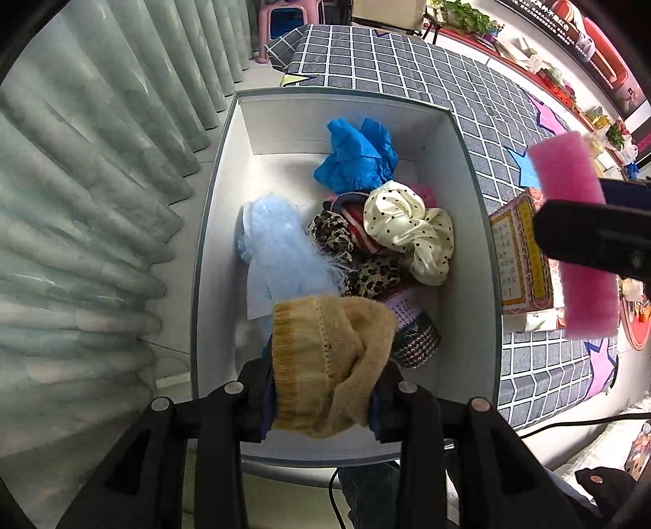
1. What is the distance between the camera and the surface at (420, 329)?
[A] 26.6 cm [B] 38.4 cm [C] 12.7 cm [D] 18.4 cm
D
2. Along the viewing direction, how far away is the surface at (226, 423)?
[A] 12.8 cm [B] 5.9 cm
B
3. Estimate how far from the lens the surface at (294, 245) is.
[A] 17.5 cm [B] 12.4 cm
A
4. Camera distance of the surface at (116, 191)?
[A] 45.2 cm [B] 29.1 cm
A
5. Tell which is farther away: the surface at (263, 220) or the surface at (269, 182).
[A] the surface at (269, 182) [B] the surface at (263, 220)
A
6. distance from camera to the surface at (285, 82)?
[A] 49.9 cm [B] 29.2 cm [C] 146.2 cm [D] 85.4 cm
B
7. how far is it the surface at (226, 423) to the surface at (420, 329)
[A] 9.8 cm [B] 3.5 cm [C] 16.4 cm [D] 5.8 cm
C
